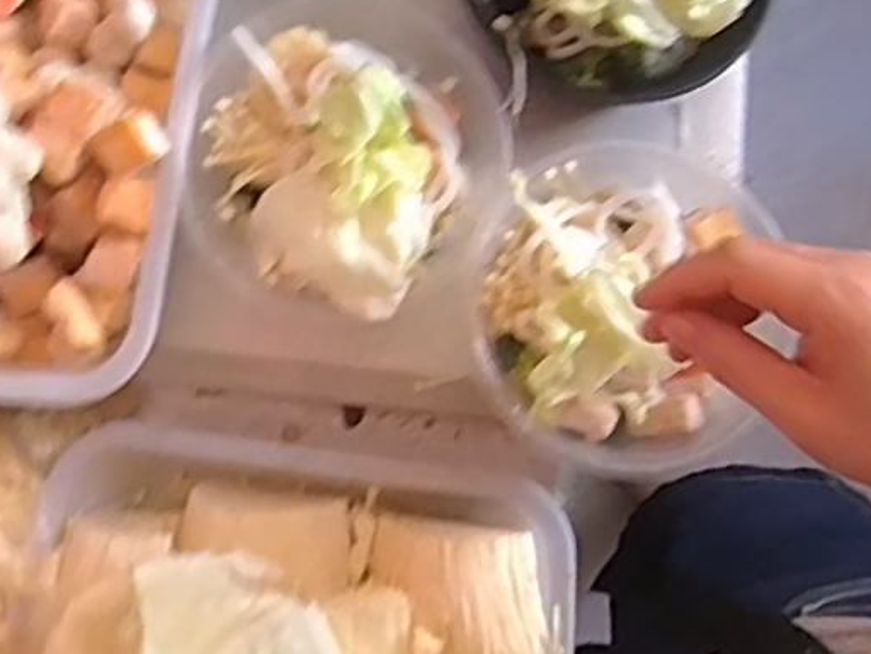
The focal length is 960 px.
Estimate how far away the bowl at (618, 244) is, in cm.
47.6
